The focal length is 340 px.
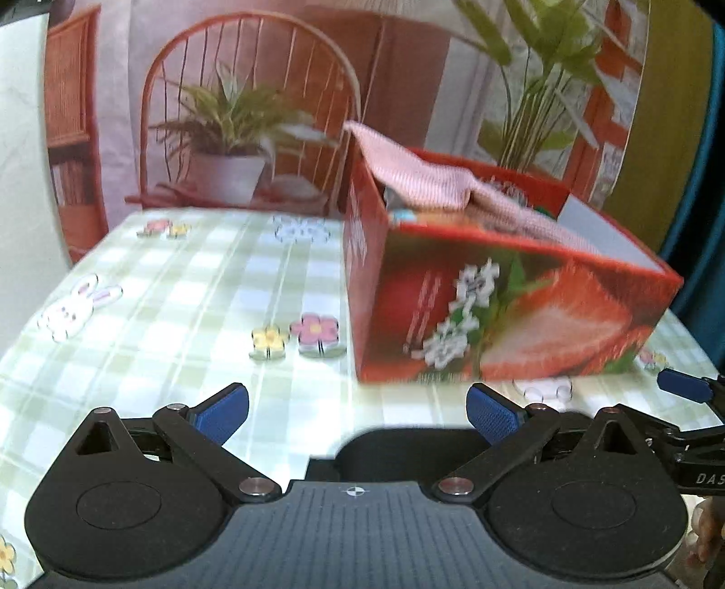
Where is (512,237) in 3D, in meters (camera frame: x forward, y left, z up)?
(0.185, -0.095, 0.042)

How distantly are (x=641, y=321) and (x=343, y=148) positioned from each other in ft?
1.51

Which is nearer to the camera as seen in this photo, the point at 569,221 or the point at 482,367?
the point at 482,367

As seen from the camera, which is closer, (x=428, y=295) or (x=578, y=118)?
(x=428, y=295)

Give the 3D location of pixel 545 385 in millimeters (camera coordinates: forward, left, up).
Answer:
(262, -171, -71)

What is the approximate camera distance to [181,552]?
0.04 meters

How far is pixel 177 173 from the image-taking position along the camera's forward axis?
493 mm

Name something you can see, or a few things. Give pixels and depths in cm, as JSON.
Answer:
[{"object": "red cardboard box", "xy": [507, 312], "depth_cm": 20.9}, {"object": "pink ribbed cloth", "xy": [434, 181], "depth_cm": 29.8}, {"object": "green-and-white checked tablecloth", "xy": [190, 290], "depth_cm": 30.1}]

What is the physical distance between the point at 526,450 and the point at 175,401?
224 millimetres

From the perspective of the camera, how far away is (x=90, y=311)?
0.859ft

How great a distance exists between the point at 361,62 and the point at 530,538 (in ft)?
1.72

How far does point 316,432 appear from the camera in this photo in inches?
8.25

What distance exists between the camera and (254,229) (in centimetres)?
40.7

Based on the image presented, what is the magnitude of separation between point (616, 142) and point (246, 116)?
2.108 ft

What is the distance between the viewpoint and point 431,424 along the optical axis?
228 mm

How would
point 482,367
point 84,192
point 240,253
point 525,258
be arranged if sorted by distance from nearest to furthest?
point 525,258, point 482,367, point 240,253, point 84,192

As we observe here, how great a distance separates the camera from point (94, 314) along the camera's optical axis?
259 mm

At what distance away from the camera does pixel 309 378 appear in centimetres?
24.4
